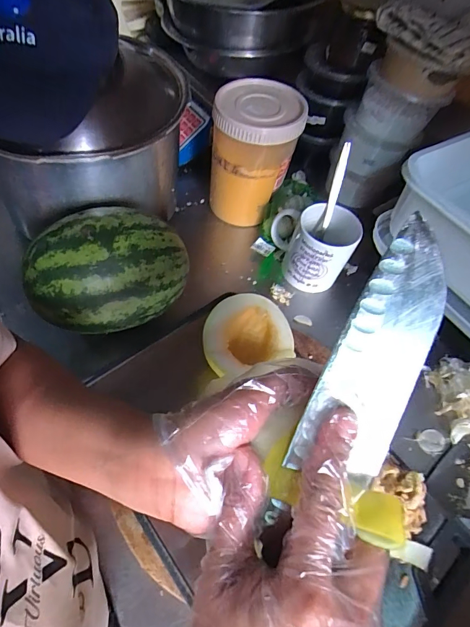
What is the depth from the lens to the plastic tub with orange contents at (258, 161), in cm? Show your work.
Edge pixels: (255, 78), (249, 227)
True size parallel to the image plane ≈ 22.4 cm
Size in the image = √((255 − 249)² + (227 − 78)²) = 149 px
Focal length ≈ 370 px
Depth = focal length × true size / size in the image = 370 × 22.4 / 149 = 55.6 cm
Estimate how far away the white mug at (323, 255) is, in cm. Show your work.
Edge pixels: (270, 236), (362, 236)
True size parallel to the image plane ≈ 12.8 cm
Size in the image = 362 − 270 = 92 px
Depth = focal length × true size / size in the image = 370 × 12.8 / 92 = 51.5 cm
